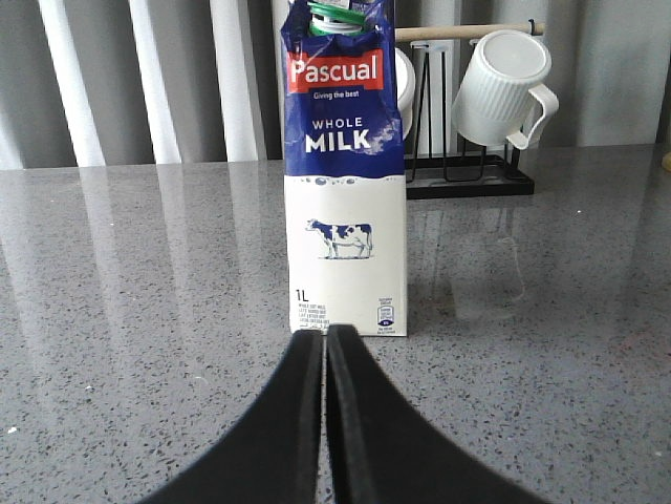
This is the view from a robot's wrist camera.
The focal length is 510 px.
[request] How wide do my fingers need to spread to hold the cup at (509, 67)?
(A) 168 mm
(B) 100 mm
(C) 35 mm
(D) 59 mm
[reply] B
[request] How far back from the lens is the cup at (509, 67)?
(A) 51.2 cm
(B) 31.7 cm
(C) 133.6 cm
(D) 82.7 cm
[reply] A
